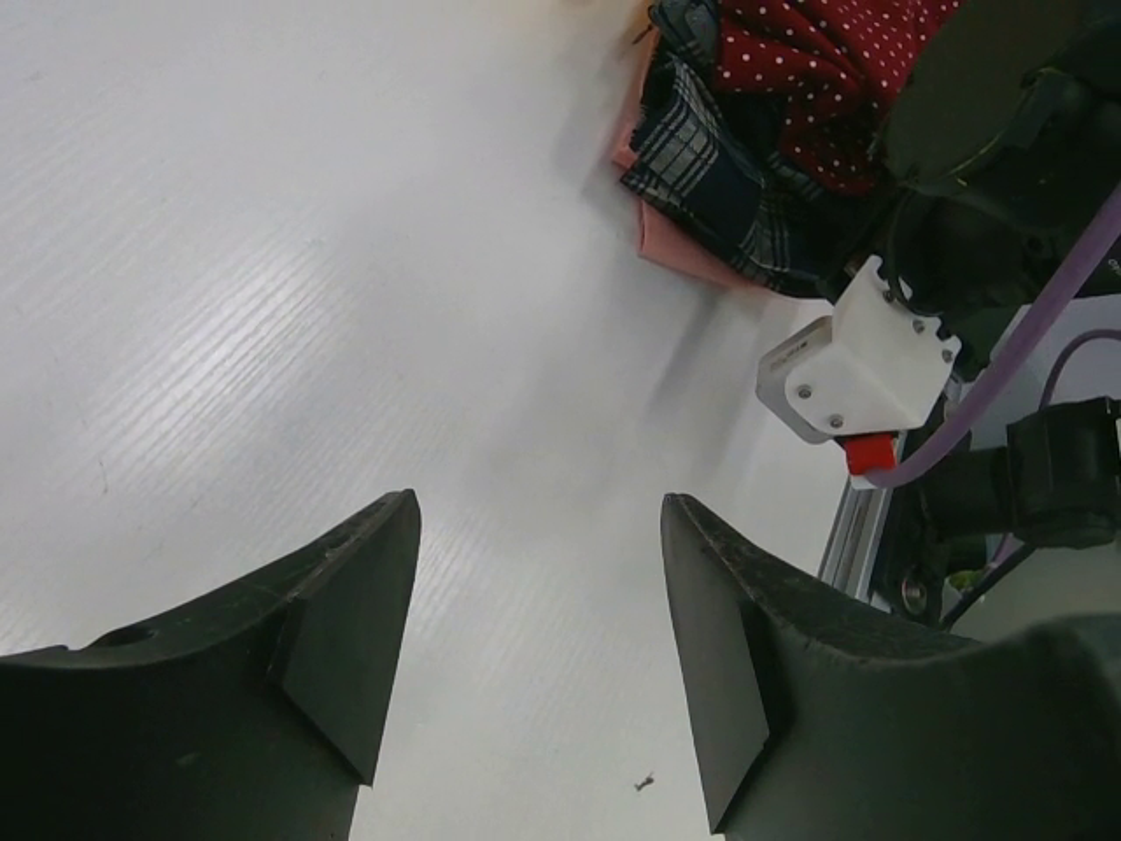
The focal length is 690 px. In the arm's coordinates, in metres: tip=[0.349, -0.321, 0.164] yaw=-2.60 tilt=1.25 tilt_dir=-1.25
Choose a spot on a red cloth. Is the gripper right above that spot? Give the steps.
Red cloth: at (838, 56)
Going straight down, the gripper lands at: (339, 562)
Error right in the image: about 0.193 m
Error up in the image: about 0.254 m
Image right, in the arm's axes = (cos(yaw), sin(yaw)) = (cos(-2.60), sin(-2.60)) = (-0.857, -0.516)
Image up, in the arm's axes = (-sin(yaw), cos(yaw)) = (0.516, -0.857)
Move = error right * image right + error up * image up = 0.193 * (-0.857, -0.516) + 0.254 * (0.516, -0.857) = (-0.034, -0.317) m
Goal = tip + move = (0.349, -0.321) + (-0.034, -0.317) = (0.315, -0.638) m
Length of the move = sqrt((-0.034)^2 + (-0.317)^2) = 0.319 m
Lined up (within 0.02 m)? 0.319 >= 0.02, so no
